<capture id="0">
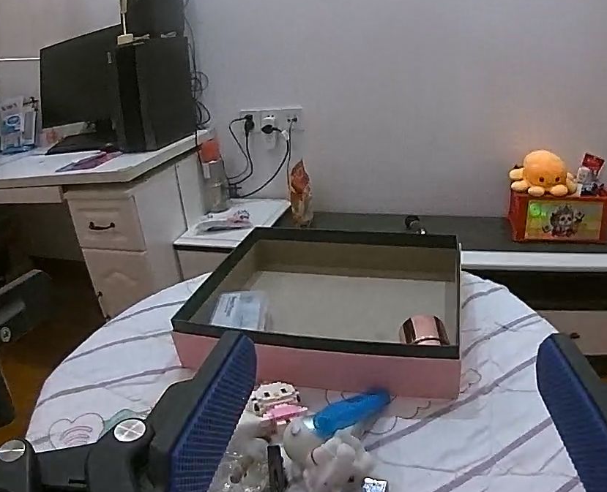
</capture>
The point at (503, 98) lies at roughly 1.33m from the camera.
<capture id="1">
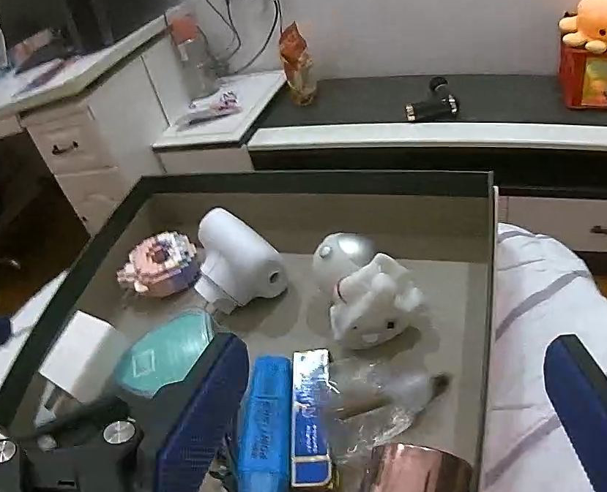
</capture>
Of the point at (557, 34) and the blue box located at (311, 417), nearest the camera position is the blue box located at (311, 417).
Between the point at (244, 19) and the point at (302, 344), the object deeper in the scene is the point at (244, 19).
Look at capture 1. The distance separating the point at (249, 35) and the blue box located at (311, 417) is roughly 1.31m.
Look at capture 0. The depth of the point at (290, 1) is 1.40m.
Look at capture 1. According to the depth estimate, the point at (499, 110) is 0.98m from the camera.
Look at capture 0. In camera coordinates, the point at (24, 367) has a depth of 1.58m.
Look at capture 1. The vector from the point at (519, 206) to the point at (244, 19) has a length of 0.96m.
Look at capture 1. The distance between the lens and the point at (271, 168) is 1.15m.
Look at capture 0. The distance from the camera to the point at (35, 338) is 1.77m.
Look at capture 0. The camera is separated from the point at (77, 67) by 1.58m.
